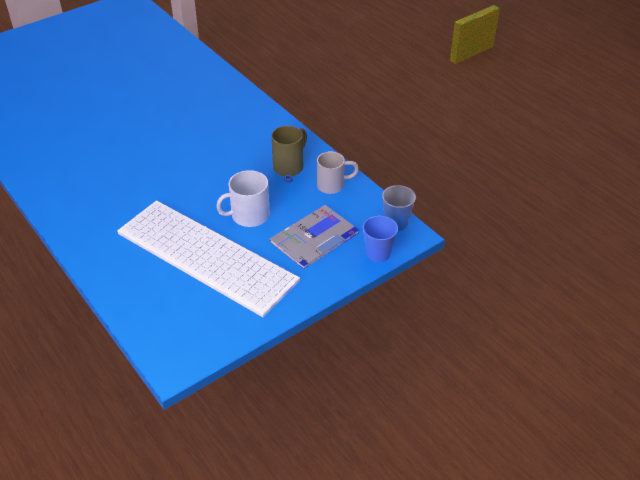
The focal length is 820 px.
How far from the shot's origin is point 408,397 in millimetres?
2578

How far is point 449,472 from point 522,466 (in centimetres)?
21.9

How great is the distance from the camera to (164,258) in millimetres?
1839

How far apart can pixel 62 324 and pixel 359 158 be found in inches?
54.36

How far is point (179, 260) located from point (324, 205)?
14.85 inches

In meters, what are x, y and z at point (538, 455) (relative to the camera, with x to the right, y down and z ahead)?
(0.652, 0.643, 2.432)

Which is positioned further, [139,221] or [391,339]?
[391,339]

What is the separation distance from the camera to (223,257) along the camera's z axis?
6.006ft

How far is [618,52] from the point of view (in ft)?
13.186

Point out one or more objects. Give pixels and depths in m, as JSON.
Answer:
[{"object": "book", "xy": [314, 236], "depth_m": 1.888}, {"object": "keyboard", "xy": [210, 258], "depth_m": 1.828}]

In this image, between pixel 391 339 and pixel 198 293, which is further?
pixel 391 339

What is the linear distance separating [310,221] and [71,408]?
113.3 centimetres

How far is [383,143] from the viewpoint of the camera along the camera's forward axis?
11.489ft

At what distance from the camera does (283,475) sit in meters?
2.385

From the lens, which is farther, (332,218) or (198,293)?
(332,218)

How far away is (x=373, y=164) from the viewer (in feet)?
11.158

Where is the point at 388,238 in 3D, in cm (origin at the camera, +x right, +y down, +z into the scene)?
(15.0, -0.3, 178.1)

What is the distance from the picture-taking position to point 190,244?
1860mm
